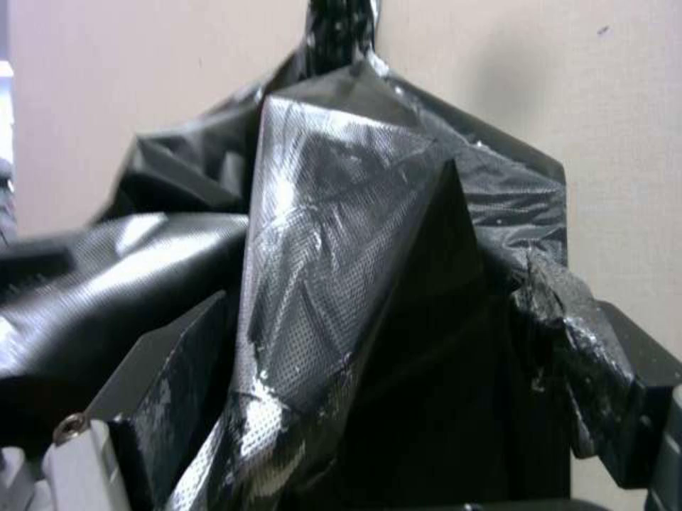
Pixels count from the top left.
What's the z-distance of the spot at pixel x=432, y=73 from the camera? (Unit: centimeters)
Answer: About 24.4 centimeters
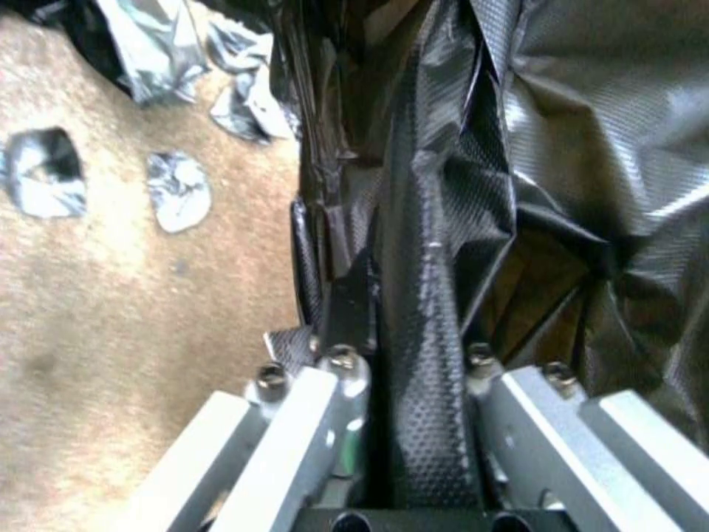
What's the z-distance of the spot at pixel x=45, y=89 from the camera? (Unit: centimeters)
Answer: About 28.8 centimeters
